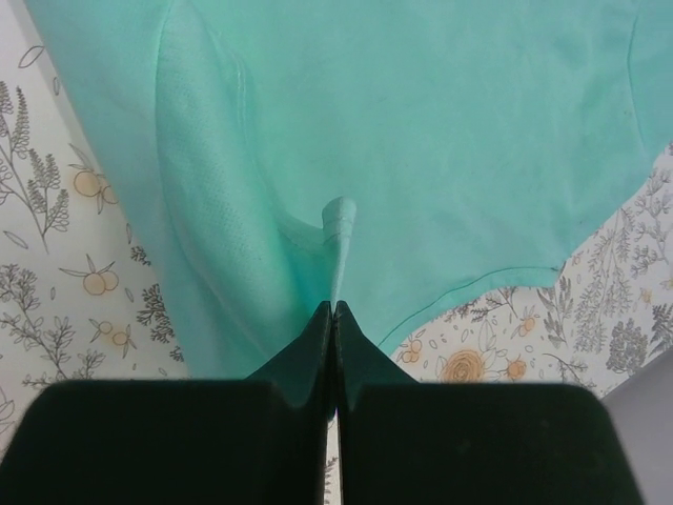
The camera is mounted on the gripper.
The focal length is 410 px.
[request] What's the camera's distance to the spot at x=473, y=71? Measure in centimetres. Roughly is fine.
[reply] 26 centimetres or so.
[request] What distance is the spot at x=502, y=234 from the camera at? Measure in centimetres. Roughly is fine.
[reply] 30 centimetres or so.
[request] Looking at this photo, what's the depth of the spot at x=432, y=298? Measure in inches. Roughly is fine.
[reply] Somewhere near 11 inches.
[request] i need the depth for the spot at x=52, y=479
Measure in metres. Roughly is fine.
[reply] Depth: 0.03 metres.
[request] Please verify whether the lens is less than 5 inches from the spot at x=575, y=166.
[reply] nope
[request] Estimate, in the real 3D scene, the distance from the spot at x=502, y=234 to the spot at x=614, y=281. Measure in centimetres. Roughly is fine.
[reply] Just about 15 centimetres.
